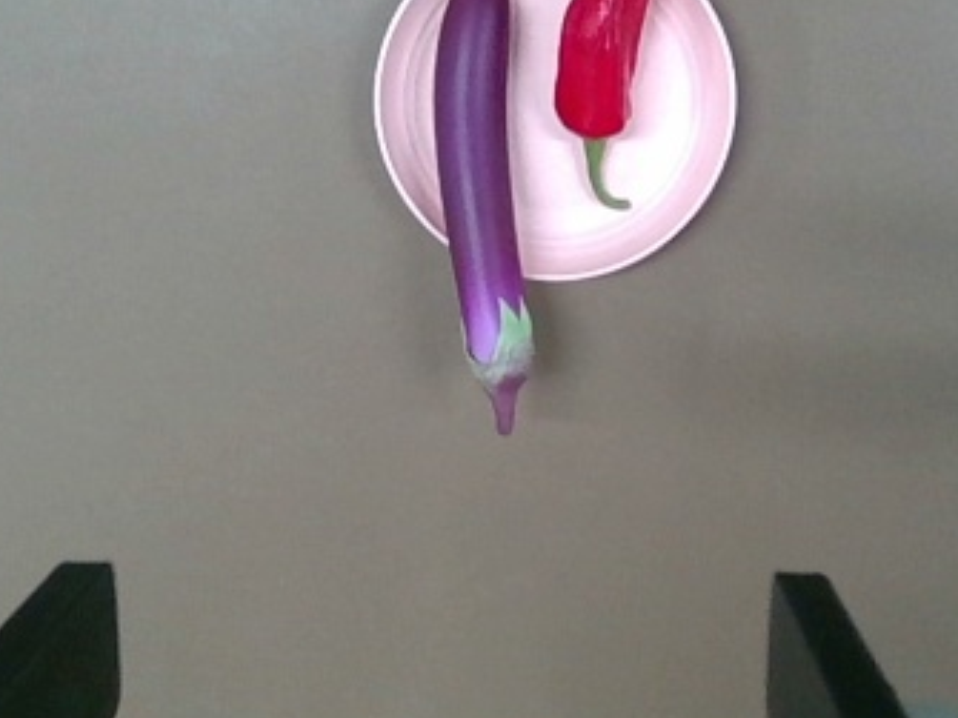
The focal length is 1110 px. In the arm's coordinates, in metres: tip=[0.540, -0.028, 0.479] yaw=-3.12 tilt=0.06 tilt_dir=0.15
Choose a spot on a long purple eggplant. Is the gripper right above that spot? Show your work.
Long purple eggplant: at (479, 21)
Spot straight below the gripper: (551, 247)
Gap right in the picture ≈ -0.033 m
Gap up in the picture ≈ 0.125 m
Picture right, in the arm's axes = (cos(yaw), sin(yaw)) = (cos(-3.12), sin(-3.12)) = (-1.000, -0.022)
Picture up, in the arm's axes = (-sin(yaw), cos(yaw)) = (0.022, -1.000)
Move = gap right · picture right + gap up · picture up = -0.033 · (-1.000, -0.022) + 0.125 · (0.022, -1.000) = (0.036, -0.124) m
New position = tip + move = (0.540, -0.028) + (0.036, -0.124) = (0.576, -0.152) m
Length of the move = √(0.036² + (-0.124)²) = 0.129 m
Lined up (within 0.02 m)? 0.129 ≥ 0.02, so no
